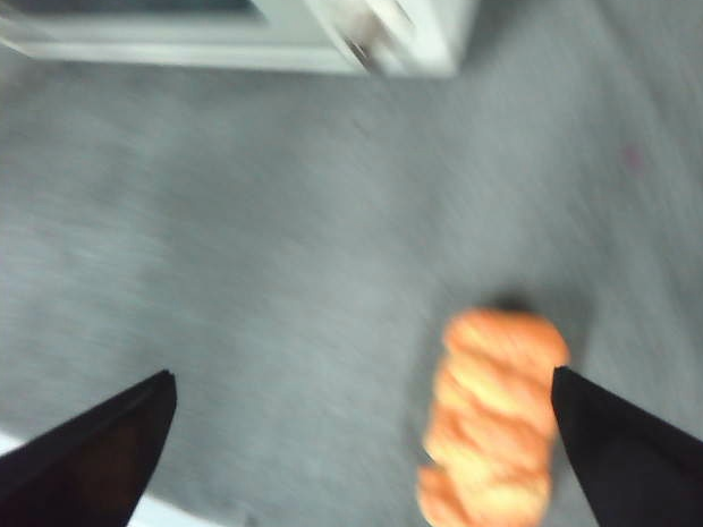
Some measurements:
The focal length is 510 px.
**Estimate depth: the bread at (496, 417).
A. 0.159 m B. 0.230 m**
B.

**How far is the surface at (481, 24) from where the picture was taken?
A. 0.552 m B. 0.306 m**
B.

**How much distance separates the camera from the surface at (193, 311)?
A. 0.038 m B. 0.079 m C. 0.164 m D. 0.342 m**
D.

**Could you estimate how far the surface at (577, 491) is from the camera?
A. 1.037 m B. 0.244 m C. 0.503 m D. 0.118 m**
B.

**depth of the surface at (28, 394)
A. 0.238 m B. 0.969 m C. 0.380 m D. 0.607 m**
C.

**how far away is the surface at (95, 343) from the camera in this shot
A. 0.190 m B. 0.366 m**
B.

